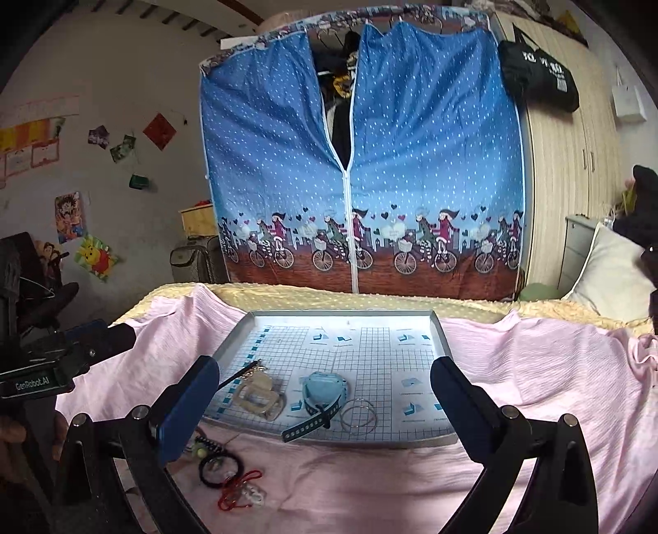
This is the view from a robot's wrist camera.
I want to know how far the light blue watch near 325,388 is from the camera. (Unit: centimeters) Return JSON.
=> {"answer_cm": 28.8}
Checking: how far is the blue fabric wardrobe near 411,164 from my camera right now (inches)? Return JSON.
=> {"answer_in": 33.0}
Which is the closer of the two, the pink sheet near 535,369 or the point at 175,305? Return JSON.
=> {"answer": "pink sheet near 535,369"}
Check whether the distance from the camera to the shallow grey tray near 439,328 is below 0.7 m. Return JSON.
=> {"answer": true}
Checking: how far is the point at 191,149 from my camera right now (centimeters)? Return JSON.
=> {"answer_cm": 217.0}
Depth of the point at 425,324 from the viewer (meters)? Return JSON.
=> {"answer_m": 0.413}
